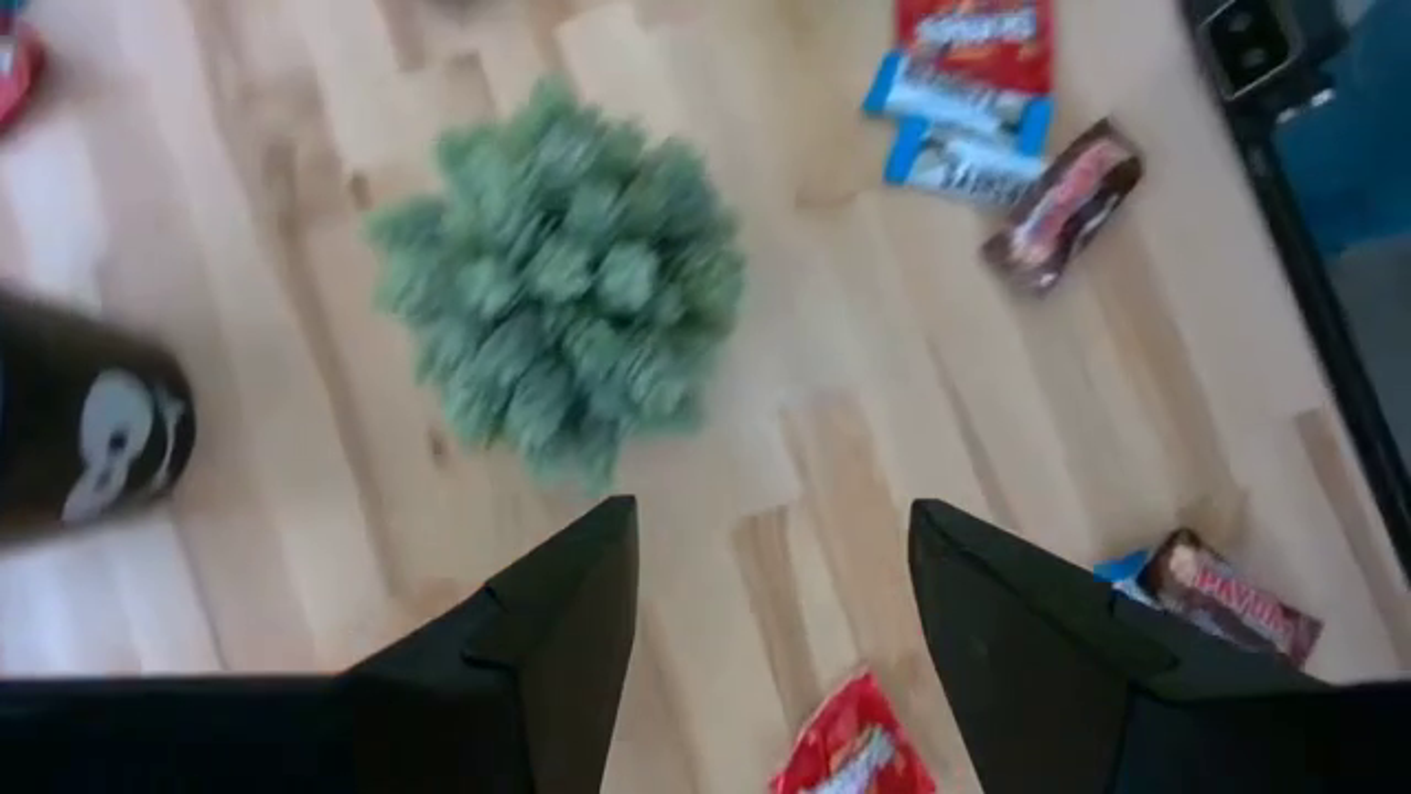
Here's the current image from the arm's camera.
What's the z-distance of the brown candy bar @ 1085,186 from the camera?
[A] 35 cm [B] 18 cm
A
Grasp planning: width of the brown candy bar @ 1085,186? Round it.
4 cm
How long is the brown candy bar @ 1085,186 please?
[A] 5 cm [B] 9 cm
B
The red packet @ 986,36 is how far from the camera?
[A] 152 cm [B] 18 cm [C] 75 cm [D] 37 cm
D
